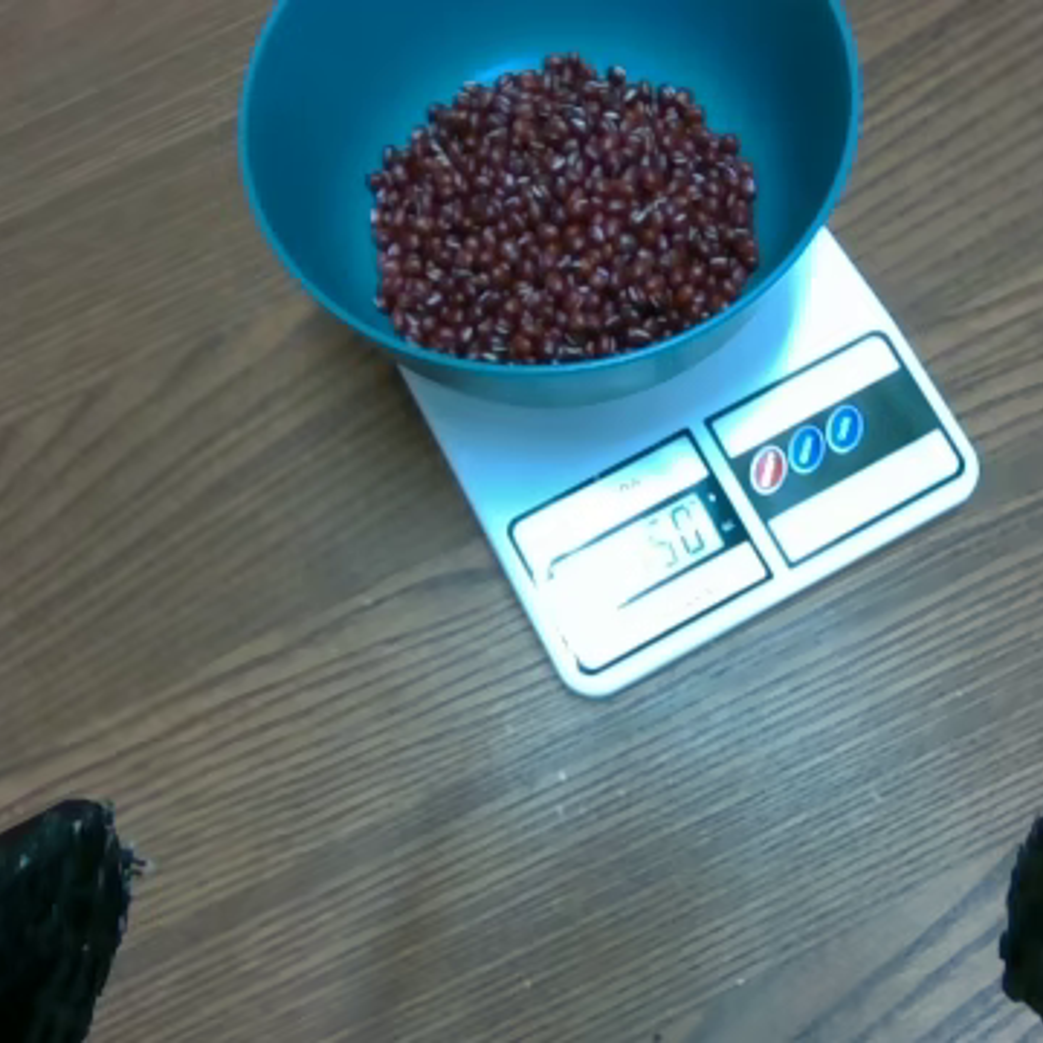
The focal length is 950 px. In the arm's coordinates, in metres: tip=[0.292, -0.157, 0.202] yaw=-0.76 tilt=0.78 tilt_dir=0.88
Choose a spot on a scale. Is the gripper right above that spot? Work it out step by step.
Scale: pixel (673, 502)
Going straight down, the gripper lands at: (621, 841)
Error right in the picture ≈ 0.018 m
Error up in the picture ≈ 0.104 m
Picture right, in the arm's axes = (cos(yaw), sin(yaw)) = (cos(-0.76), sin(-0.76)) = (0.725, -0.689)
Picture up, in the arm's axes = (-sin(yaw), cos(yaw)) = (0.689, 0.725)
Move = error right * picture right + error up * picture up = 0.018 * (0.725, -0.689) + 0.104 * (0.689, 0.725) = (0.085, 0.063) m
Goal = tip + move = (0.292, -0.157) + (0.085, 0.063) = (0.377, -0.094) m
Distance to move = sqrt(0.085^2 + 0.063^2) = 0.106 m
Lined up (within 0.02 m)? 0.106 >= 0.02, so no
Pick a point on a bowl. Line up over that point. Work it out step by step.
Bowl: pixel (357, 59)
Going straight down, the gripper lands at: (621, 841)
Error right in the picture ≈ -0.078 m
Error up in the picture ≈ 0.231 m
Picture right, in the arm's axes = (cos(yaw), sin(yaw)) = (cos(-0.76), sin(-0.76)) = (0.725, -0.689)
Picture up, in the arm's axes = (-sin(yaw), cos(yaw)) = (0.689, 0.725)
Move = error right * picture right + error up * picture up = -0.078 * (0.725, -0.689) + 0.231 * (0.689, 0.725) = (0.103, 0.221) m
Goal = tip + move = (0.292, -0.157) + (0.103, 0.221) = (0.395, 0.064) m
Distance to move = sqrt(0.103^2 + 0.221^2) = 0.244 m
Lined up already (within 0.02 m)? 0.244 >= 0.02, so no
